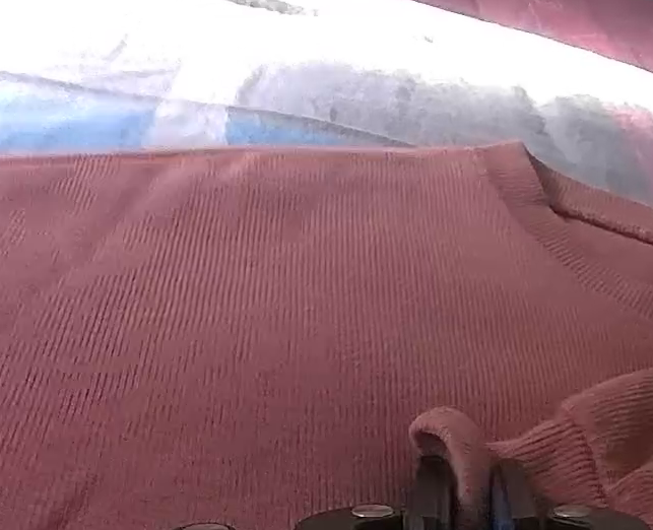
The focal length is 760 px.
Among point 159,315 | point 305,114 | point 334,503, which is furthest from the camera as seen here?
point 305,114

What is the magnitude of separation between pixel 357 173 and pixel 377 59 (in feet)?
0.364

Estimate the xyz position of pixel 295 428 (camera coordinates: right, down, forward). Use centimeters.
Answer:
(-0.7, 3.4, 15.7)

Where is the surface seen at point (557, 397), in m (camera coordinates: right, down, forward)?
(0.056, 0.033, 0.178)

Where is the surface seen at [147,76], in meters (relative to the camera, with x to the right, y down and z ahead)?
(-0.069, -0.071, 0.277)

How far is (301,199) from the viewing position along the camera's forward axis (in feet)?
0.736

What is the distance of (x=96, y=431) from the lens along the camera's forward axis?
0.146 meters

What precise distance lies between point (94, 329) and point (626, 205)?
192mm

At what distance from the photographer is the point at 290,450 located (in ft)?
0.499

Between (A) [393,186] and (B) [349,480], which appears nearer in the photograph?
(B) [349,480]

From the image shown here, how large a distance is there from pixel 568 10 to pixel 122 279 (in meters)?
1.382

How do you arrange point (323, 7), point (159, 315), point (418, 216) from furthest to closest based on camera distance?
point (323, 7), point (418, 216), point (159, 315)

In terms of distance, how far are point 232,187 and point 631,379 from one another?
0.408 ft

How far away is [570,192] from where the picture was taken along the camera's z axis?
0.261 m

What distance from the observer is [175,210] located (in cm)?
20.8

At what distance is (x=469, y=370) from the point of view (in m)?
0.180

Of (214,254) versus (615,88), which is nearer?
(214,254)

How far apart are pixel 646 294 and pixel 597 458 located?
0.085 meters

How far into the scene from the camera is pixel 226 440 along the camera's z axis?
0.151 meters

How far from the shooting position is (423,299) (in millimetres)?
198

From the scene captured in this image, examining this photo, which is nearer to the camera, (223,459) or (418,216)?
(223,459)

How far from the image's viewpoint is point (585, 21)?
1.343 m

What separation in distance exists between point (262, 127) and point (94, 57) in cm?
8.2
